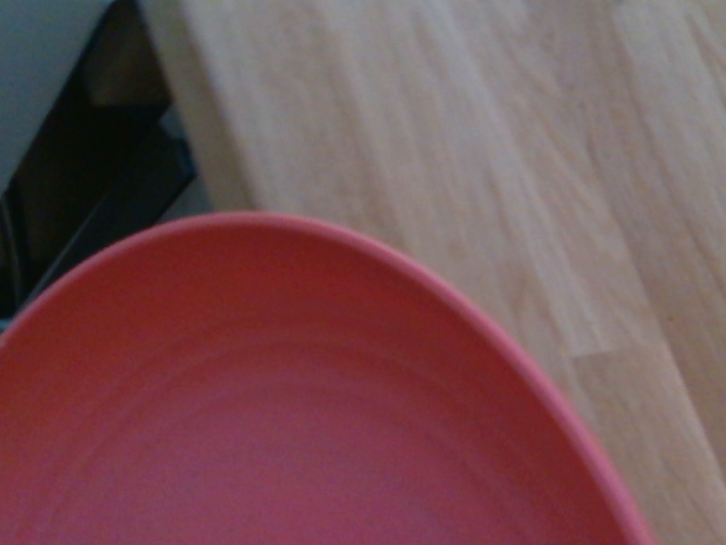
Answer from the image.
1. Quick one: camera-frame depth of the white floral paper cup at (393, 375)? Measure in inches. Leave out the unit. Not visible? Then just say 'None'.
None
